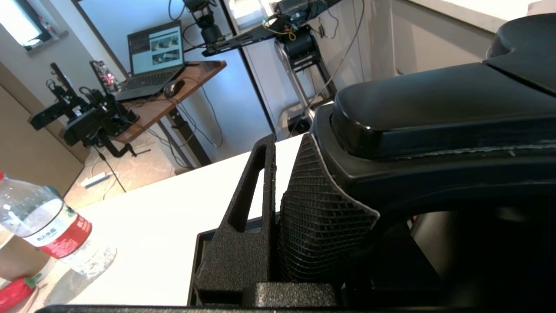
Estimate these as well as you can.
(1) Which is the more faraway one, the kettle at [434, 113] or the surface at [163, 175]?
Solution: surface at [163, 175]
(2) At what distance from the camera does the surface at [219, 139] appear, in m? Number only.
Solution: 1.908
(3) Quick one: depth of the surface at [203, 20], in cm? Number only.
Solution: 118.0
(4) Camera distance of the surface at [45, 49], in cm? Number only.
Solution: 284.7
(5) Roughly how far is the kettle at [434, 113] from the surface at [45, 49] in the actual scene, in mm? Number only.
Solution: 3860
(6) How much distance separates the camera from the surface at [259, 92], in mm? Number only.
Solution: 1733
